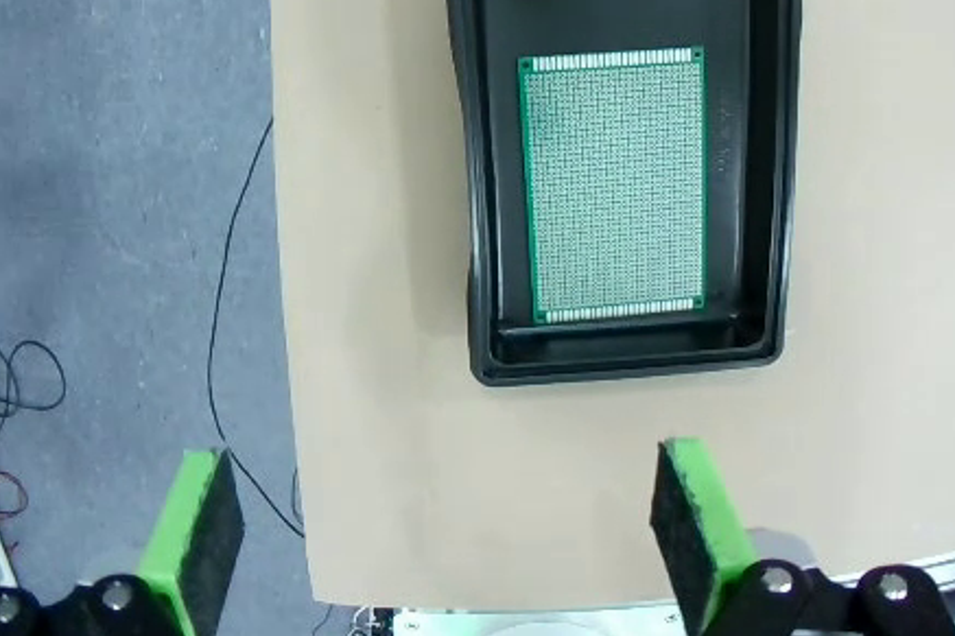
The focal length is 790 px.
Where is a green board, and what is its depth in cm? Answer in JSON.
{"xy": [612, 119], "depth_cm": 32.5}
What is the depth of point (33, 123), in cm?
122.1
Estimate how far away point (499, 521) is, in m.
0.386
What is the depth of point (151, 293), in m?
1.308
